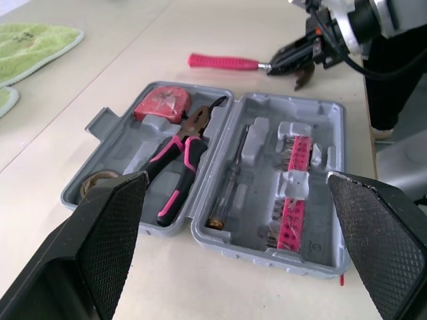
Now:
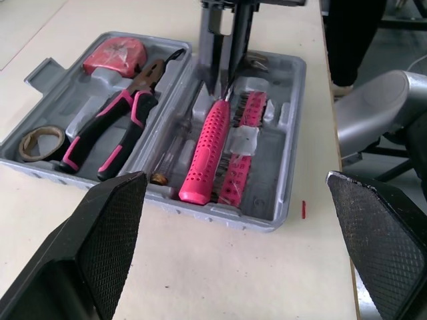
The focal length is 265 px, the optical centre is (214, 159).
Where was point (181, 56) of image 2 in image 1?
[224, 102]
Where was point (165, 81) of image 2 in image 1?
[212, 126]
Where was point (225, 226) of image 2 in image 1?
[284, 271]
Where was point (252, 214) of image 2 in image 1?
[311, 259]
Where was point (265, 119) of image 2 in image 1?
[313, 163]
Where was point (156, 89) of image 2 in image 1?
[204, 135]
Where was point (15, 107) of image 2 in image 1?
[72, 152]
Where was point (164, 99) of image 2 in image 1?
[214, 144]
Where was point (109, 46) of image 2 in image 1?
[157, 95]
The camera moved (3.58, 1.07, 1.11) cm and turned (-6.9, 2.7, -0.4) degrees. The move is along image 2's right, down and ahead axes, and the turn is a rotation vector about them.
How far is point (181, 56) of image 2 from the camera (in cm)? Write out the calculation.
Same point in image 1: (224, 102)
Lens distortion: small
With the camera's turn undone = (224, 102) rotated by (6.9, -2.7, 0.4) degrees = (212, 68)
Shift in x = 212 − 181 = 31 px
Pixels from centre = 212 − 214 = -2 px
Depth = (focal length × move right − pixels from centre × move ahead) / shift = (265 × 3.58 − (-2) × 1.11) / 31 = (948.7 − (-2.22)) / 31 = 950.92 / 31 = 30.7 cm
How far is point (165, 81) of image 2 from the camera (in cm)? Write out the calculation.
Same point in image 1: (212, 126)
Lens distortion: small
With the camera's turn undone = (212, 126) rotated by (6.9, -2.7, 0.4) degrees = (200, 93)
Shift in x = 200 − 165 = 35 px
Pixels from centre = 200 − 214 = -14 px
Depth = (focal length × move right − pixels from centre × move ahead) / shift = (265 × 3.58 − (-14) × 1.11) / 35 = (948.7 − (-15.54)) / 35 = 964.24 / 35 = 27.5 cm
